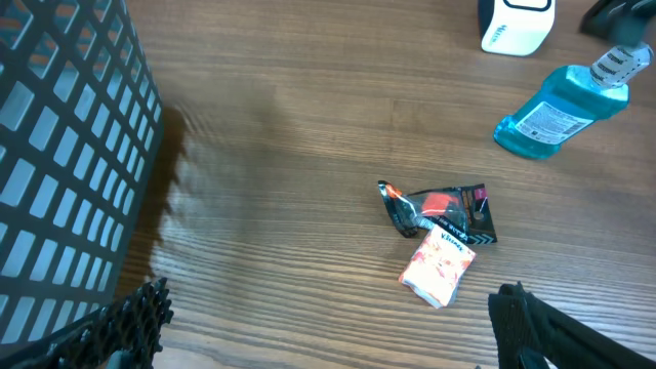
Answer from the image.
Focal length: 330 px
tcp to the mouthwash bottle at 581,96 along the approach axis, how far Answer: Approximately 10.5 in.
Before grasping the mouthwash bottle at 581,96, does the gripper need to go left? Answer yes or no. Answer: No.
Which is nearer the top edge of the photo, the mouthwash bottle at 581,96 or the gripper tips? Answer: The mouthwash bottle at 581,96.
